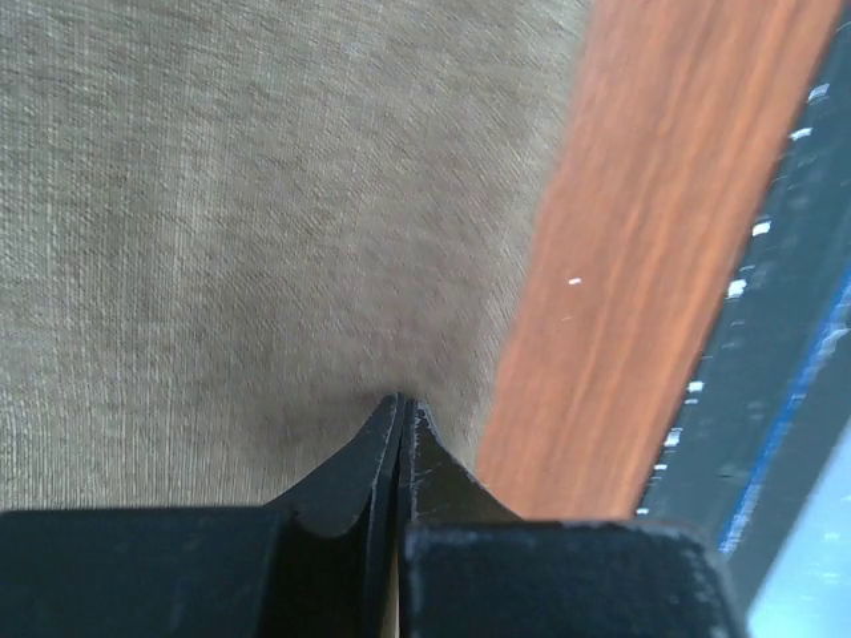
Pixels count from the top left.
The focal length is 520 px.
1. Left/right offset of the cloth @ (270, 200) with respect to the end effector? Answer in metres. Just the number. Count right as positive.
-0.031
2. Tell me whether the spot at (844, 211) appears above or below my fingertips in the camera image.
above
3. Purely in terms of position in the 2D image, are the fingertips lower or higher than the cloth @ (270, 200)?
lower
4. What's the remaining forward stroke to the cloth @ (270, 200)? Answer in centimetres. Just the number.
2.4
